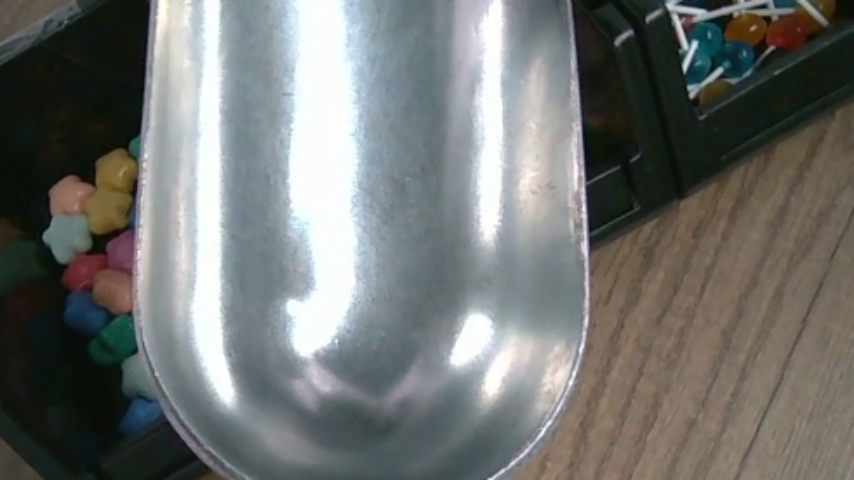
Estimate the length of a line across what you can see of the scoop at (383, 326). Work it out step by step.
Actual size ≈ 7.0 cm
Edges: (138, 326), (585, 326)
Apparent size = 585 − 138 = 447 px
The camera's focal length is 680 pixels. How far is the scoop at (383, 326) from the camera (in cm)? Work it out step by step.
Distance from the camera = focal length × actual size ÷ apparent size = 680 × 7.0 ÷ 447 = 10.6 cm
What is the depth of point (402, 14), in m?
0.120
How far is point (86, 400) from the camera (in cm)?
27.5
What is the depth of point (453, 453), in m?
0.105
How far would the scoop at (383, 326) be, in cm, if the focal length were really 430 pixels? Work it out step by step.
Distance from the camera = focal length × actual size ÷ apparent size = 430 × 7.0 ÷ 447 = 6.7 cm
